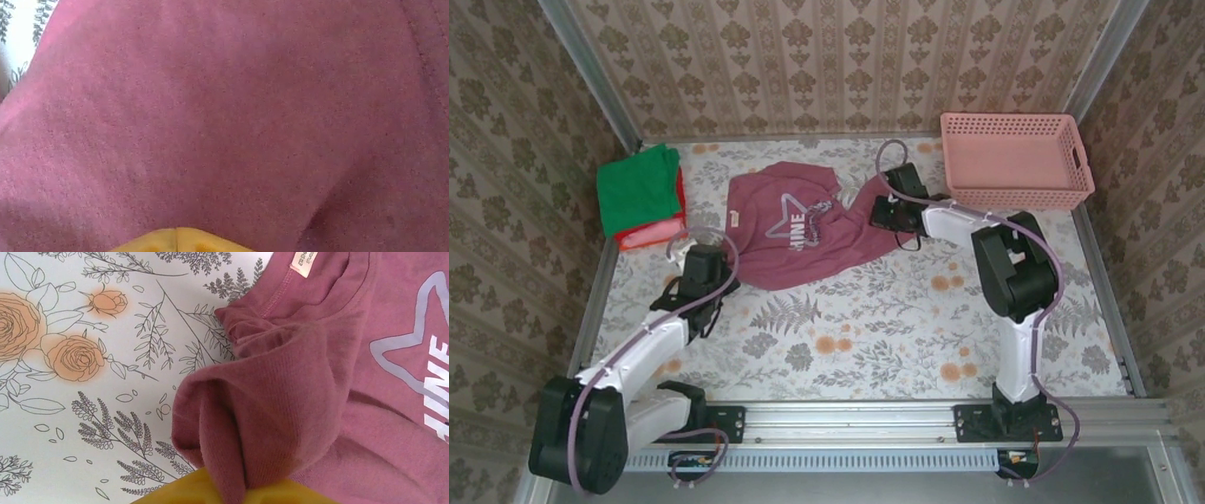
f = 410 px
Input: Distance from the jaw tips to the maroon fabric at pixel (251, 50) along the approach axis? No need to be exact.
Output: Approx. 3 centimeters.
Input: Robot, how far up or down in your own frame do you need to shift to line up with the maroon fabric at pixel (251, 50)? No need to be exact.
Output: Up: 4 centimeters.
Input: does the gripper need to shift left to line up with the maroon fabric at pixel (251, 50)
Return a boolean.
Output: False
